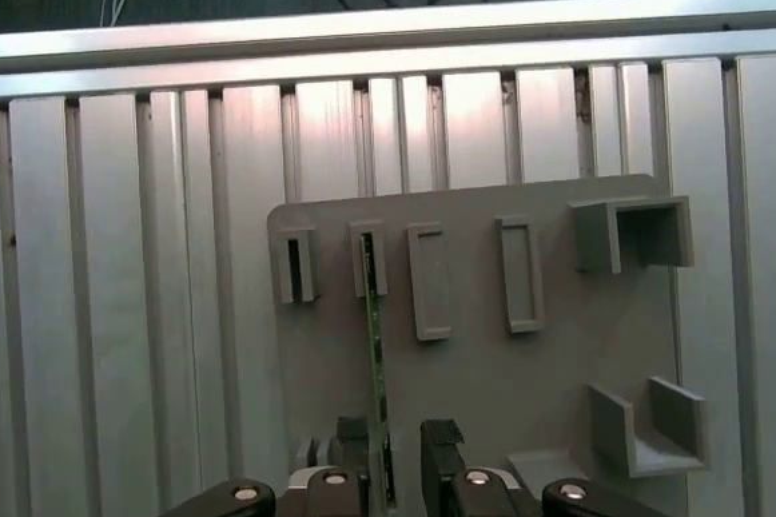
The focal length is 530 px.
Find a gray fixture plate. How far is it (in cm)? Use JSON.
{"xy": [513, 389], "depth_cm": 27.5}
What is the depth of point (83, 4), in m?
1.140
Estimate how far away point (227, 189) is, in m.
0.287
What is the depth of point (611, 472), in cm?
27.3
